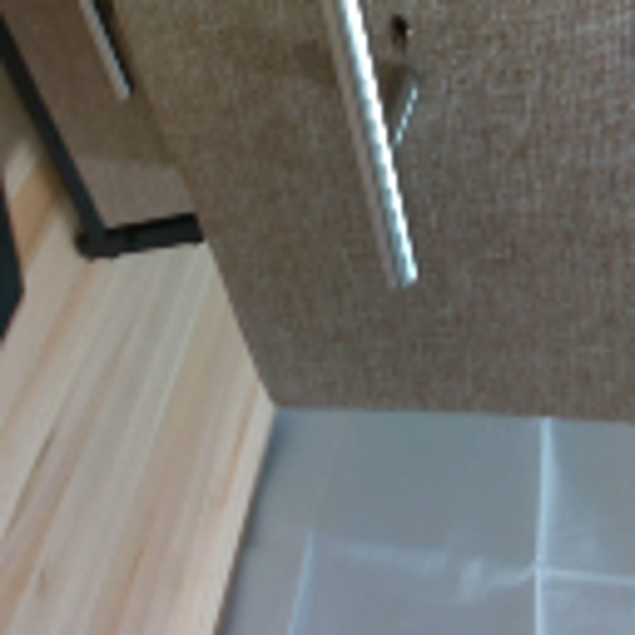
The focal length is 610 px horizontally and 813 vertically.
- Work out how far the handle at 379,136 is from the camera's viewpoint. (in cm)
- 17.8 centimeters.
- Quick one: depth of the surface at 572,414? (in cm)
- 24.7 centimeters.
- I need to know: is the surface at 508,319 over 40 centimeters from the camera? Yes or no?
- No.
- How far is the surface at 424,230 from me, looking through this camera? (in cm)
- 22.6 centimeters.
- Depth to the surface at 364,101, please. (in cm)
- 17.3 centimeters.
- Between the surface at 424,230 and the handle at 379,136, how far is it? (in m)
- 0.054 meters.
